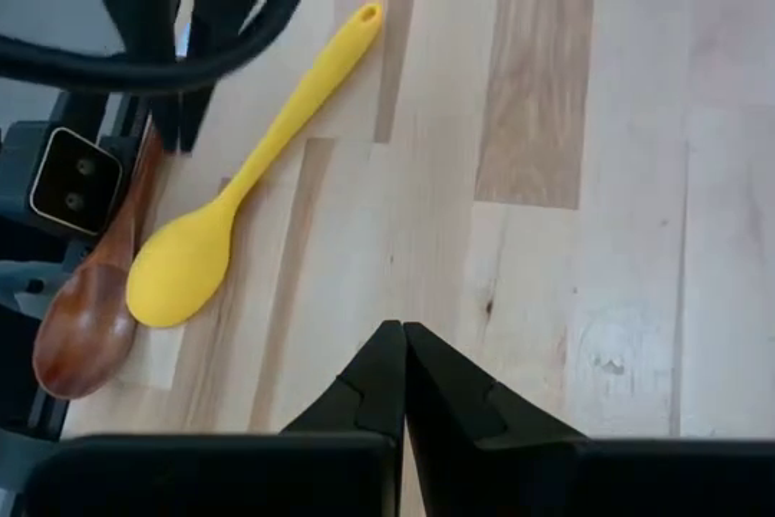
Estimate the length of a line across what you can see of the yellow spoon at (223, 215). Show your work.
True size ≈ 18.4 cm
Opposite edges: (137, 317), (371, 44)
Size in the image = √((371 − 137)² + (317 − 44)²) = 360 px
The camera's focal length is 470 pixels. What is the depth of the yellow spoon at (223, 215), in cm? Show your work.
Distance = focal length × true size / size in the image = 470 × 18.4 / 360 = 24.0 cm
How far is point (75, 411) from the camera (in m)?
0.234
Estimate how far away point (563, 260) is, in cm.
20.4
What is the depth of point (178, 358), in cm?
23.0
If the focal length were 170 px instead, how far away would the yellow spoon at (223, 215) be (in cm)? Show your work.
Distance = focal length × true size / size in the image = 170 × 18.4 / 360 = 8.7 cm
